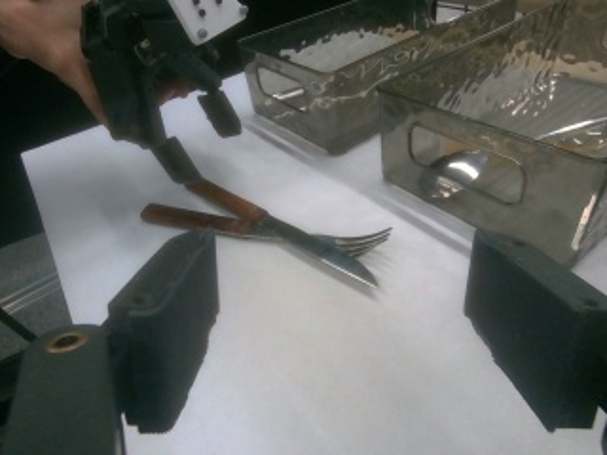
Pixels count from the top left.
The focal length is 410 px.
Between pixel (171, 412) and pixel (122, 253), what's the distance in centimeters? Roughly is fine. Tell me briefly.
Answer:
I get 27 centimetres.
At what distance from the camera does pixel (461, 414) appear in centimeters? Roughly is fine. Tell me briefly.
Answer:
19 centimetres, roughly.
Which has the larger depth value, pixel (171, 412) or pixel (332, 429)? Tell me briefly.
Answer:
Pixel (332, 429), by depth.
